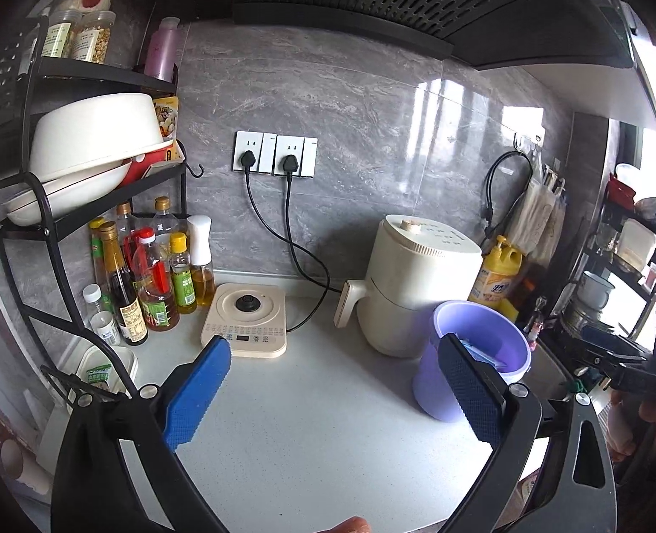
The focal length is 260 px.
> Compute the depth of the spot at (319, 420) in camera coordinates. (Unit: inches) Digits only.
14.8
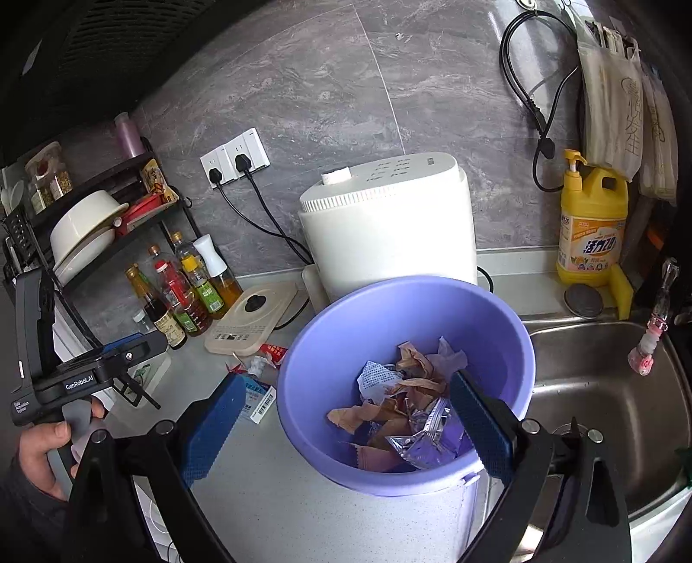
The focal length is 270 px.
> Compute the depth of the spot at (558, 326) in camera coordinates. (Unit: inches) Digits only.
12.8
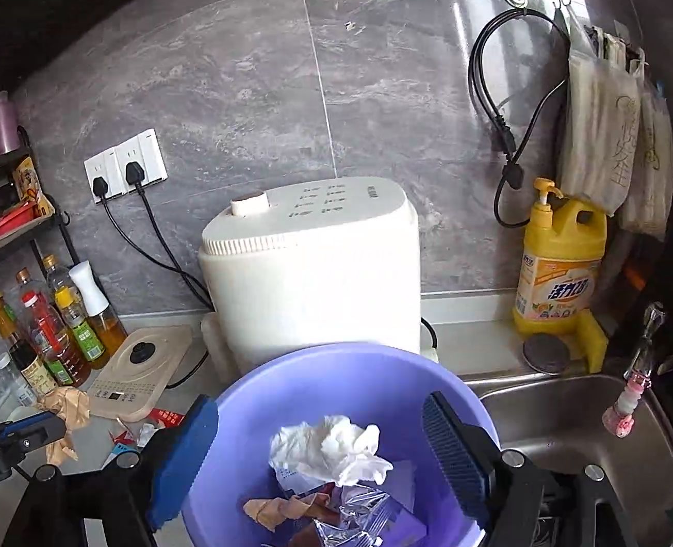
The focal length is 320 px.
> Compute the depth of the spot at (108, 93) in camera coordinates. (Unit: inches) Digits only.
14.4
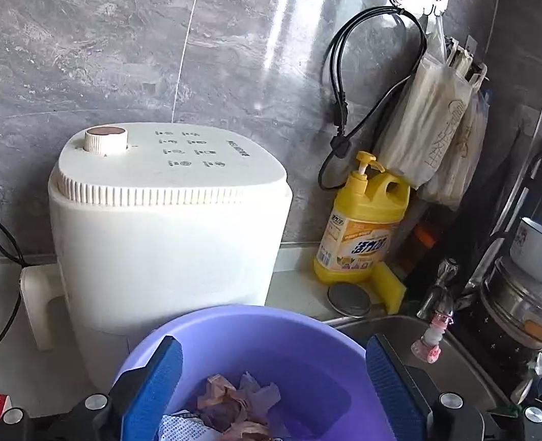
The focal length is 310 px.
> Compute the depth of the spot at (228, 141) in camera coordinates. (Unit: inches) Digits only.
12.2
